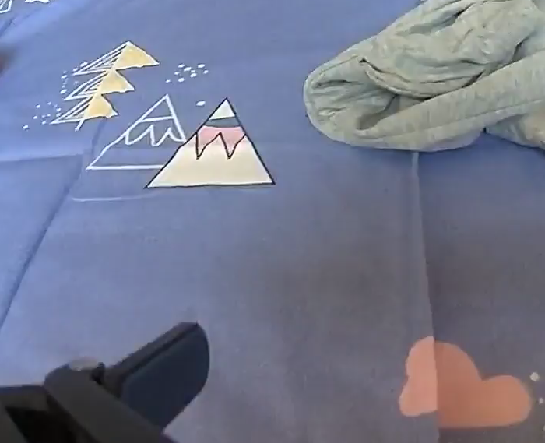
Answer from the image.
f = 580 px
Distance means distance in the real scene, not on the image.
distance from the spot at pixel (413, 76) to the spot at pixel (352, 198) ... 9 cm
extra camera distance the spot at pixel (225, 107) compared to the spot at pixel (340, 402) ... 18 cm
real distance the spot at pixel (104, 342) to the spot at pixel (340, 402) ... 13 cm
